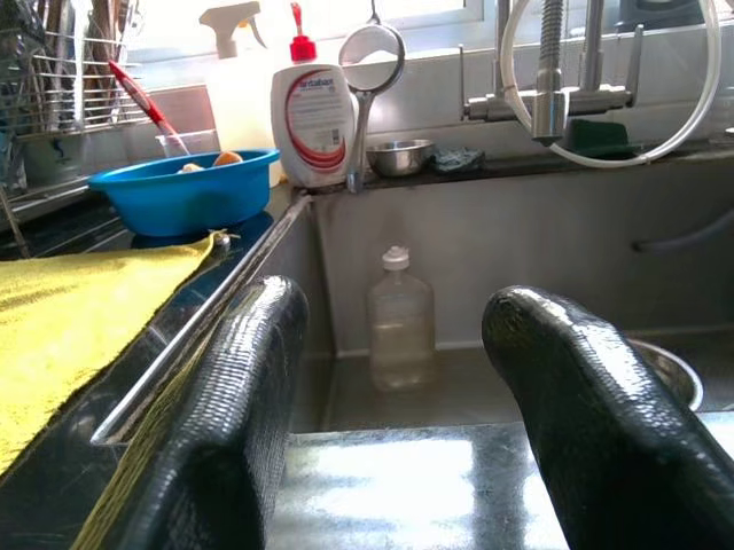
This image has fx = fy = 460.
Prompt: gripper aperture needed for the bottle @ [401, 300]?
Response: 0.076 meters

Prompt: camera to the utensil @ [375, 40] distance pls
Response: 0.527 meters

